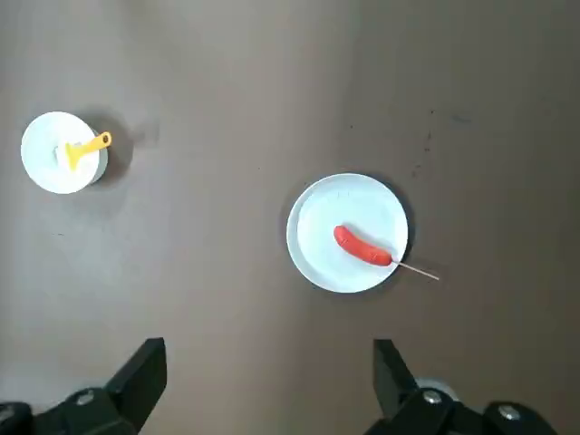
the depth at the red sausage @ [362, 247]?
About 52.4 cm.

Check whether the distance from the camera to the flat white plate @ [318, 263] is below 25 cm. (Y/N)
N.

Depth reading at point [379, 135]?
I'd say 53.2 cm.

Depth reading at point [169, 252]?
Point [169, 252] sits about 56.5 cm away.

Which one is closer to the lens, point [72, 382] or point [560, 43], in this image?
Point [560, 43].

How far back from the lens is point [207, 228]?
Point [207, 228] sits about 55.8 cm away.

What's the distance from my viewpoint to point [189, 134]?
The depth is 54.3 cm.

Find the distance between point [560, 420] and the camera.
56.9 cm or so.

